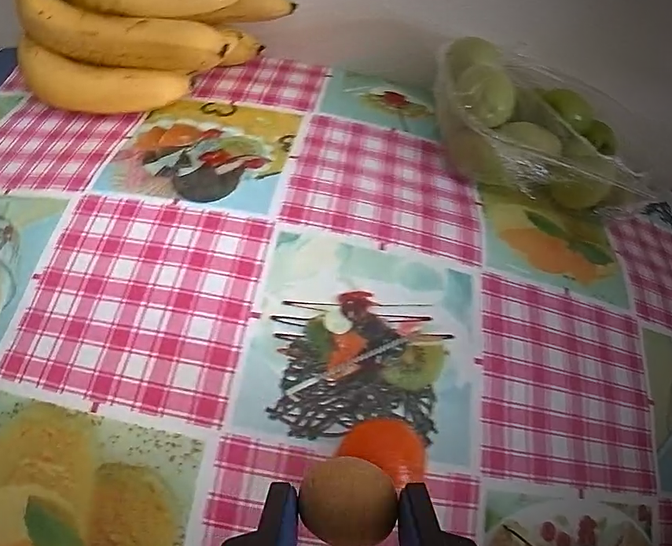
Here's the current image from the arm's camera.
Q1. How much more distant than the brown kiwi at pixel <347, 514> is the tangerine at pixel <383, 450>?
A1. ~6.6 centimetres.

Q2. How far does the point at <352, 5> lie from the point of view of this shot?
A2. ~37.0 centimetres.

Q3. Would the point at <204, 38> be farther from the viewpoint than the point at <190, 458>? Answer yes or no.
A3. Yes.

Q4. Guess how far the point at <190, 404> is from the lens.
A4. ~20.9 centimetres.

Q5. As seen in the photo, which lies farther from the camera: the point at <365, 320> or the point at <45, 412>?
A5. The point at <365, 320>.

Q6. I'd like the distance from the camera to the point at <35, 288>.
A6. ~23.2 centimetres.

